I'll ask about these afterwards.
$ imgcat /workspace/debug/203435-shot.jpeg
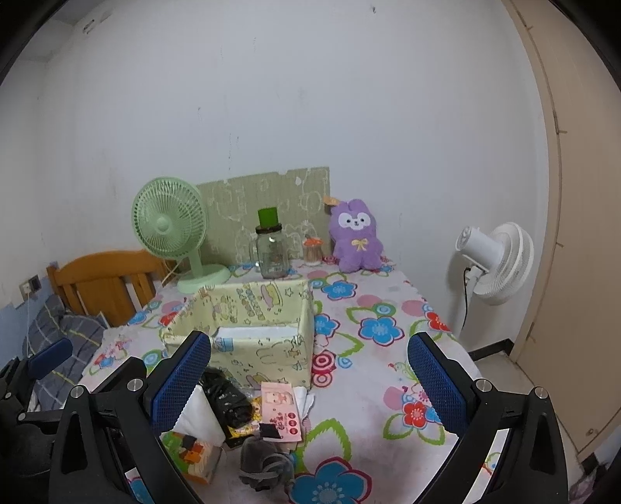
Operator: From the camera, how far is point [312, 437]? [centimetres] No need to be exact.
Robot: 22
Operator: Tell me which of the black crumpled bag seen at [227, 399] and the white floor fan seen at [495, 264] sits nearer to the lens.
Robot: black crumpled bag
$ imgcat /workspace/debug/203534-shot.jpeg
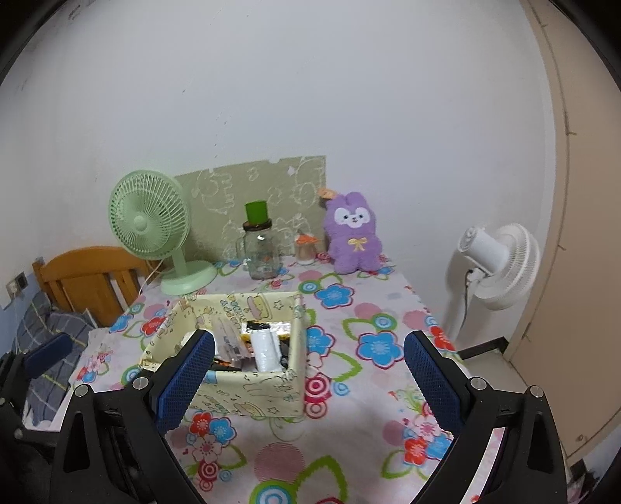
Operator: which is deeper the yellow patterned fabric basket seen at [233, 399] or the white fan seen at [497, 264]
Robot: white fan
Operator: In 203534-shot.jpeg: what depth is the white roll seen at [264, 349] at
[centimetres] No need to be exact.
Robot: 28
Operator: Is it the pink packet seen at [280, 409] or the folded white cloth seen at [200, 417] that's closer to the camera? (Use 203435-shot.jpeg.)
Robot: folded white cloth
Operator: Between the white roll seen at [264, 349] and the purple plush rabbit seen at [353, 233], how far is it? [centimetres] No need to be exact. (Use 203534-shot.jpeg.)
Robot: 38
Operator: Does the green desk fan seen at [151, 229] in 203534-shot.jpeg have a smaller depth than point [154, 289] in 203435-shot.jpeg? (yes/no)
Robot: yes
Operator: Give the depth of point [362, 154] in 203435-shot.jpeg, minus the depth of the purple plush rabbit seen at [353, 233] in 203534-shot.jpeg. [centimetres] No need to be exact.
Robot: 9
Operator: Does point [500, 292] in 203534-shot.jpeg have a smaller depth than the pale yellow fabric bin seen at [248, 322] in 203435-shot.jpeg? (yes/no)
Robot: no
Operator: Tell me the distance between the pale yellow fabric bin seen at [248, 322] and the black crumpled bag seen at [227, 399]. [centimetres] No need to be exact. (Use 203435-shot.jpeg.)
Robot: 20
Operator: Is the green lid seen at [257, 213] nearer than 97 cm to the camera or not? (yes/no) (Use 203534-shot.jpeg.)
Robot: yes
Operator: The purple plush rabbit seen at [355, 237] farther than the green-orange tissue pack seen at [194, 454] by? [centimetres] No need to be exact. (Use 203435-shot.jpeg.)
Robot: 45
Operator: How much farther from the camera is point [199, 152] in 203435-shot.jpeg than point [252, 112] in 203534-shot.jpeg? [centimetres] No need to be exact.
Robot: 10
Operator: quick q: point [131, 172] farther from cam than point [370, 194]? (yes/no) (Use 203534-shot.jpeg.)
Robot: no
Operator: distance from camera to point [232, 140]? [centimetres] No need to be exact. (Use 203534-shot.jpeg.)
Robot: 57
